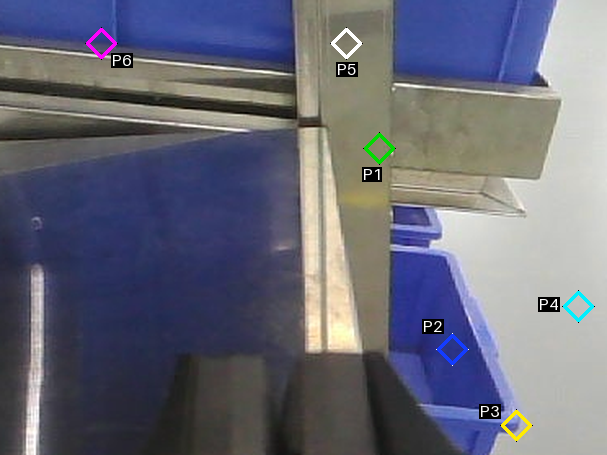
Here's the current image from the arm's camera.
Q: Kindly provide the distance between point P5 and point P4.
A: 166.9 cm.
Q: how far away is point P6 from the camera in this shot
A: 58.4 cm.
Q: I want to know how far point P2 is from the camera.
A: 119.3 cm.
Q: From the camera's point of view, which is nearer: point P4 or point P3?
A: Point P3.
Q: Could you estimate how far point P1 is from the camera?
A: 56.8 cm.
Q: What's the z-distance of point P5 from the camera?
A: 51.5 cm.
